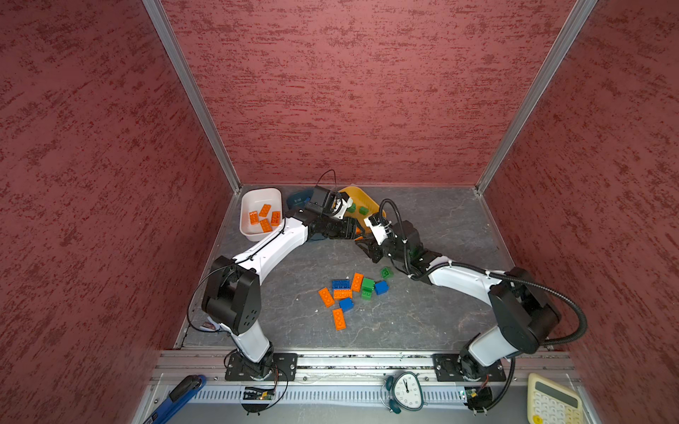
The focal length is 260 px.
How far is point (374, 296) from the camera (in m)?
0.898
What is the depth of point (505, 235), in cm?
109.4
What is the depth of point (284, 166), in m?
1.189
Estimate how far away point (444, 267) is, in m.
0.606
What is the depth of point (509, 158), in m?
1.069
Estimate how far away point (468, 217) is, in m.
1.128
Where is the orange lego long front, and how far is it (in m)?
(338, 317), 0.847 m
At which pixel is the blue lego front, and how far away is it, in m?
(347, 304), 0.878 m
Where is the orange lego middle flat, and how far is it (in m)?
(338, 294), 0.885 m
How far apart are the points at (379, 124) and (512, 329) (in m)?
0.793
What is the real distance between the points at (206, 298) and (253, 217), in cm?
66.1
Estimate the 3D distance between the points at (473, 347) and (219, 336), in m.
0.749
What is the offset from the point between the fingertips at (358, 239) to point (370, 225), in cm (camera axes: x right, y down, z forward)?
3.2, -5.1, -9.5
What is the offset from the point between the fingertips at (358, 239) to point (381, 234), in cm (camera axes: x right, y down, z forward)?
6.4, -2.3, -9.1
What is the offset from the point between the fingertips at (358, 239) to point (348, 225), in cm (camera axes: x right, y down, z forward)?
-3.6, -5.3, -10.6
